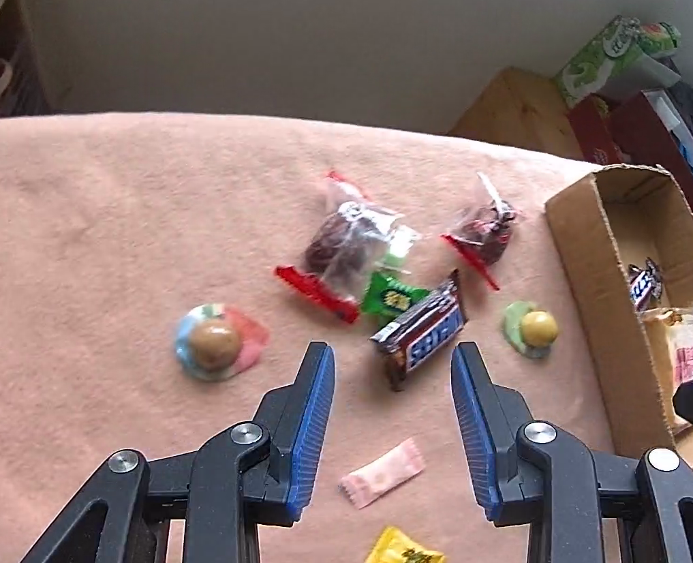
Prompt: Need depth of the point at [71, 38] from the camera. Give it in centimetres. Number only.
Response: 54.1

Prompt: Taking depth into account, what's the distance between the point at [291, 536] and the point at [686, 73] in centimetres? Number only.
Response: 133.7

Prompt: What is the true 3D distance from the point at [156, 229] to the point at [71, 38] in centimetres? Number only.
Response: 63.8

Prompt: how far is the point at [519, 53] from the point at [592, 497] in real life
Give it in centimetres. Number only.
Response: 93.6

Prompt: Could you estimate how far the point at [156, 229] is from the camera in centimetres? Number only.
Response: 23.0

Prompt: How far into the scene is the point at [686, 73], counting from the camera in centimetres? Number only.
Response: 77.4

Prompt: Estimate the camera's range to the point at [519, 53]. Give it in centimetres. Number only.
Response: 75.5

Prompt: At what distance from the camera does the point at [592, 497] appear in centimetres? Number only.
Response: 5.7

